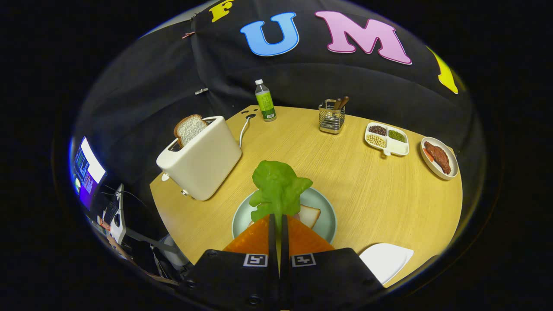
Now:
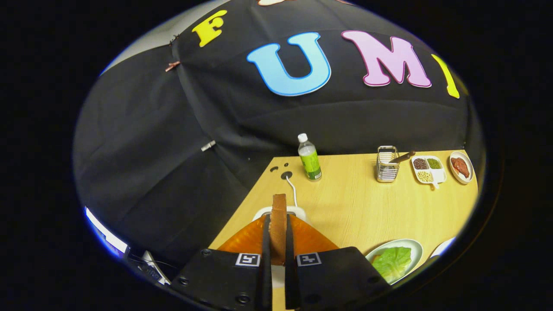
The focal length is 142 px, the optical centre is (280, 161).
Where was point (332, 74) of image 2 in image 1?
[300, 41]
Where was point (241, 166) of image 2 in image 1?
[223, 109]
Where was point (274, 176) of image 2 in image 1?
[241, 116]
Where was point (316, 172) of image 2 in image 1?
[268, 111]
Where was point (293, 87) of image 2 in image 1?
[269, 50]
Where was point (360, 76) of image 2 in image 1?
[324, 44]
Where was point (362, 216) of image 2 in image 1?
[284, 151]
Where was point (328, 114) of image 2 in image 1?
[294, 72]
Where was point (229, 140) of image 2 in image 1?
[219, 89]
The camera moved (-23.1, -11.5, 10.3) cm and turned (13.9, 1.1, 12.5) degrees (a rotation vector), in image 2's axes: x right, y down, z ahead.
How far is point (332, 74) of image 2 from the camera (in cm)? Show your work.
Same point in image 1: (300, 41)
Lens distortion: too large to triangulate
Estimated depth: about 39.7 cm
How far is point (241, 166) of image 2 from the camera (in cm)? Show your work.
Same point in image 1: (223, 109)
Lens distortion: too large to triangulate
Estimated depth: about 87.6 cm
